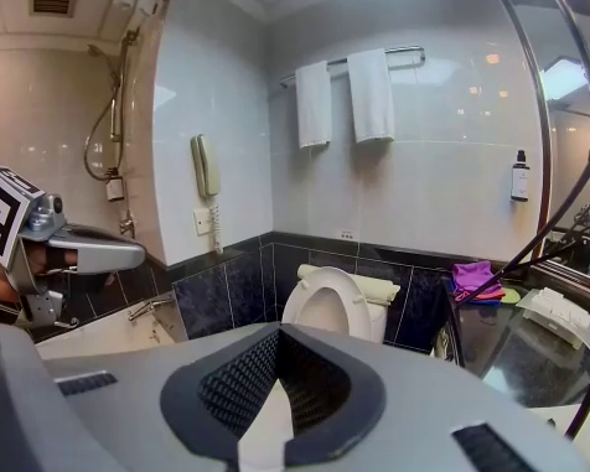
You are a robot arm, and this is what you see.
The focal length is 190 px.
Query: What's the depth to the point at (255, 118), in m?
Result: 0.777
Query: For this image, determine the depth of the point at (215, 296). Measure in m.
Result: 0.727
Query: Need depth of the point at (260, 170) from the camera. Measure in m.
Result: 0.865
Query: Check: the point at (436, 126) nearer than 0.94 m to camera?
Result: Yes.
